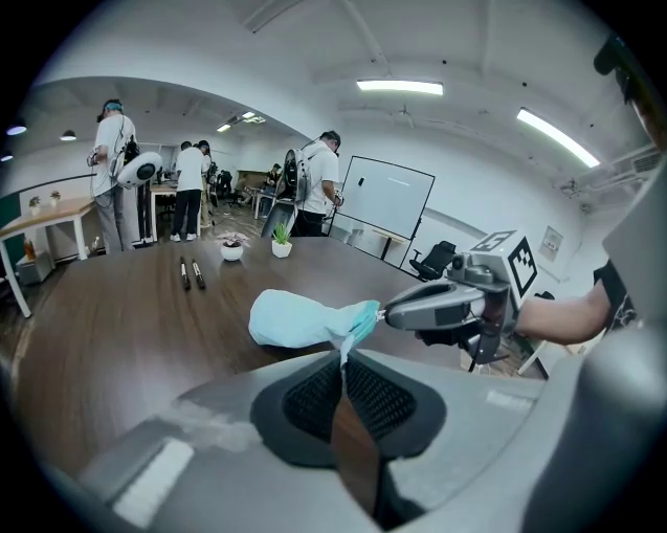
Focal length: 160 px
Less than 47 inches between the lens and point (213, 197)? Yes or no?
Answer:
No.
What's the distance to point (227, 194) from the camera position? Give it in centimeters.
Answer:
455.9 centimeters.
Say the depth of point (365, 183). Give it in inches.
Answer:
81.3 inches.
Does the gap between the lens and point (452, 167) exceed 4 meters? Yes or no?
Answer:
No.
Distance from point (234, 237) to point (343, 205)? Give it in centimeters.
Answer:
212.9 centimeters.
